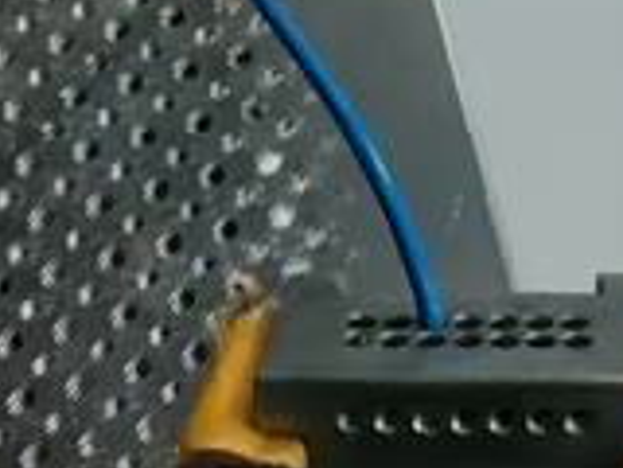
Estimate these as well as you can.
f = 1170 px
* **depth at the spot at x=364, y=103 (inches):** 16.3
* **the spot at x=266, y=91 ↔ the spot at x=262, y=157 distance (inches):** 0.9
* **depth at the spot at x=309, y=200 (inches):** 16.2
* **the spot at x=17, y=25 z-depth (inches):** 16.9
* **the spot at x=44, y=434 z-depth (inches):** 16.3
